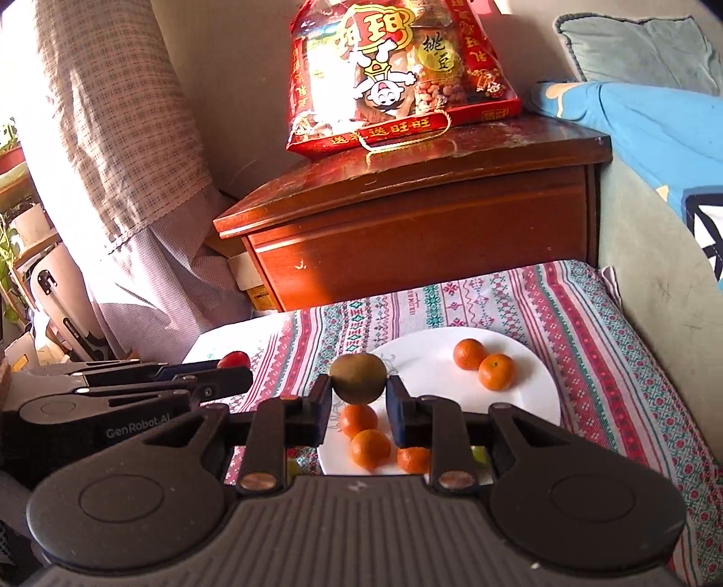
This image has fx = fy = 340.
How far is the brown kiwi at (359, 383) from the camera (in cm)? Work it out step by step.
Physical size ≈ 2.2 cm
Edges: (356, 353), (361, 404)
Size in the image = sqrt((361 - 356)^2 + (404 - 353)^2) = 51 px
Depth = focal length * physical size / size in the image = 340 * 2.2 / 51 = 14.7 cm
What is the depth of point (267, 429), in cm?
7.7
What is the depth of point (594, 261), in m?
0.353
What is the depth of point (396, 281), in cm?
42.3
